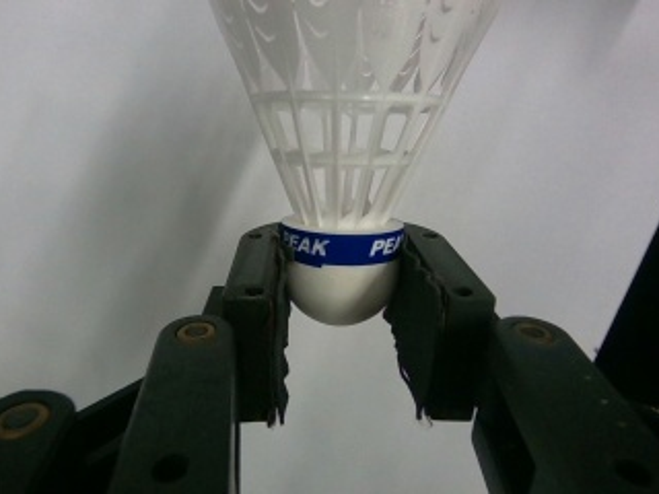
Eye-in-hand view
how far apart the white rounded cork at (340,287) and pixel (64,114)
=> about 0.171 m
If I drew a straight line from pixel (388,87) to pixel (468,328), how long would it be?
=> about 0.041 m
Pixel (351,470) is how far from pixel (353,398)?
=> about 0.036 m
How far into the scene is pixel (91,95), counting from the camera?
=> about 0.192 m
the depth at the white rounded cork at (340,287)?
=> about 0.089 m
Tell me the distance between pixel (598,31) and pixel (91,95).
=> about 0.244 m
